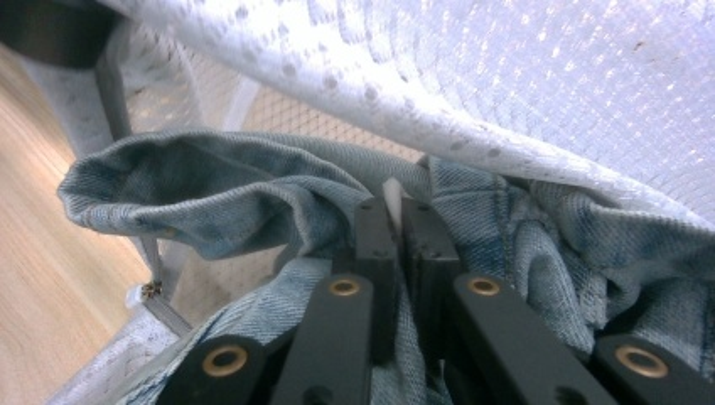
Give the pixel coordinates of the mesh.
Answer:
[508,76]

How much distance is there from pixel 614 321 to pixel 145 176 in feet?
0.46

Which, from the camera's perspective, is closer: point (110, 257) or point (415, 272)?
point (415, 272)

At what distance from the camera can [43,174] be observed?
199mm

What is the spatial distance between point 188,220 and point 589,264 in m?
0.11

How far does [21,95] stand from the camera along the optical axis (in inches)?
8.83

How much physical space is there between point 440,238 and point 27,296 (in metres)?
0.19

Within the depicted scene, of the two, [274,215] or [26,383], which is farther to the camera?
[26,383]

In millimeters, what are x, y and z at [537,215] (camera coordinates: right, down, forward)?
(53, 3, 106)

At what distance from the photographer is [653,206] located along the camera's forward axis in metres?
0.10

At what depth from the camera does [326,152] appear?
0.387 feet

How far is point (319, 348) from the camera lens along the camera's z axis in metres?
0.06

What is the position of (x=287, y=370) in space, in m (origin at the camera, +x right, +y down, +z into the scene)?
(-0.010, 0.024, 0.052)

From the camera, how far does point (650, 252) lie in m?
0.10

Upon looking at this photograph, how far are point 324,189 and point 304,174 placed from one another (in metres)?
0.01

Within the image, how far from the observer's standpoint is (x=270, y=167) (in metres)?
0.12

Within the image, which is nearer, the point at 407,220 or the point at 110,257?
the point at 407,220

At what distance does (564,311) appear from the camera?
89 mm
